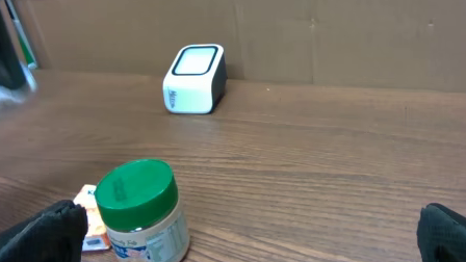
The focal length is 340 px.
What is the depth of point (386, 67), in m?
0.586
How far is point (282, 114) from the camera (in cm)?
54.7
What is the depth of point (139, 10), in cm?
74.8
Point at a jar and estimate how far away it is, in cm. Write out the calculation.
Position in the image: (137, 195)
Edges: (107, 231), (181, 206)
Apparent size = sqrt((181 - 107)**2 + (231 - 206)**2) = 78 px
Real size ~ 6.0 cm
Depth = focal length * real size / apparent size = 340 * 6.0 / 78 = 26.2 cm
